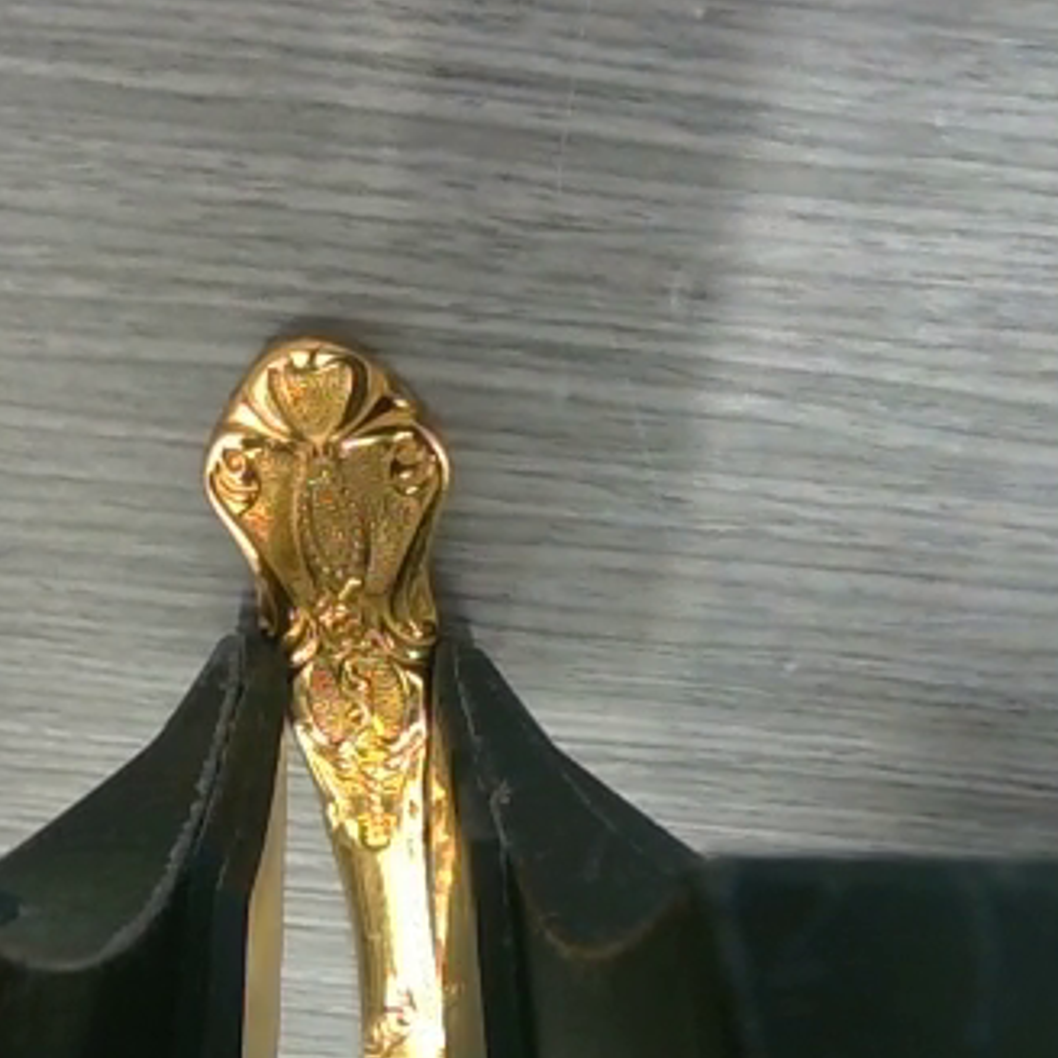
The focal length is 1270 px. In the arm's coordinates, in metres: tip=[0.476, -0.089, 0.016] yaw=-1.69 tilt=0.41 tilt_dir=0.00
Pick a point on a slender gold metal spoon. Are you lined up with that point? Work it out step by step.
Slender gold metal spoon: pixel (324, 462)
Where the gripper would land: (359, 654)
Offset right in the image ≈ -0.003 m
Offset up in the image ≈ 0.028 m
Image right, in the arm's axes = (cos(yaw), sin(yaw)) = (cos(-1.69), sin(-1.69)) = (-0.119, -0.993)
Image up, in the arm's axes = (-sin(yaw), cos(yaw)) = (0.993, -0.119)
Move = offset right × image right + offset up × image up = -0.003 × (-0.119, -0.993) + 0.028 × (0.993, -0.119) = (0.028, 0.000) m
Target = tip + move = (0.476, -0.089) + (0.028, 0.000) = (0.504, -0.089) m
Distance to move = √(0.028² + 0.000²) = 0.028 m
Lined up (within 0.02 m)? 0.028 ≥ 0.02, so no
